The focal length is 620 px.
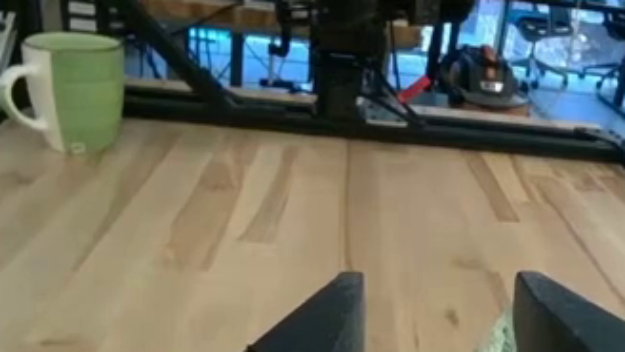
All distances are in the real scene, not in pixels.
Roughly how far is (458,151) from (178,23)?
4.068 feet

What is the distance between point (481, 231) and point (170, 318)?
283 mm

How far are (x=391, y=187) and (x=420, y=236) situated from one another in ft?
0.364

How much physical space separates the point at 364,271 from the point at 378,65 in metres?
0.336

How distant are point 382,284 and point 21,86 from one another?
1.413 ft

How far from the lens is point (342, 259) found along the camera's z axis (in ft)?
1.577

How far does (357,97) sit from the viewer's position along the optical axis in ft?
2.479

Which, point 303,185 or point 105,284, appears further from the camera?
point 303,185

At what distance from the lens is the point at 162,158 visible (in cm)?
65.4

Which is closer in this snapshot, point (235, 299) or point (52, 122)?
point (235, 299)

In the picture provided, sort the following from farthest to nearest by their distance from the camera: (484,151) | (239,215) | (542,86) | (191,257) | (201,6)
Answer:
(542,86) → (201,6) → (484,151) → (239,215) → (191,257)

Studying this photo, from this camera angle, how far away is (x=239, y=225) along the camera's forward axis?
20.68 inches

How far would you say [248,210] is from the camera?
551 mm

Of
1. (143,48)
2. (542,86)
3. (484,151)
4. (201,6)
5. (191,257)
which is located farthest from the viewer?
(542,86)

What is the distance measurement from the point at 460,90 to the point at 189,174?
2.407 metres

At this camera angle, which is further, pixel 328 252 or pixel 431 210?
pixel 431 210

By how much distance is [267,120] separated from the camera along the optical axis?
0.763 meters

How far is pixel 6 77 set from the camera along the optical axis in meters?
0.613

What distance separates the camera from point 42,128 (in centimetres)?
63.6

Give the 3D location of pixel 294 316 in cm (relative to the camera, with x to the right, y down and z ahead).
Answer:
(-0.2, 2.0, 8.7)

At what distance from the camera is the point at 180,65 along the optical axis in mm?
761

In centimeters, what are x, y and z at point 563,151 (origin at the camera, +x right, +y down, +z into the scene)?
(32.0, -3.2, 76.1)

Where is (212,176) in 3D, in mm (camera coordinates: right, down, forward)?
(-94, 1, 619)
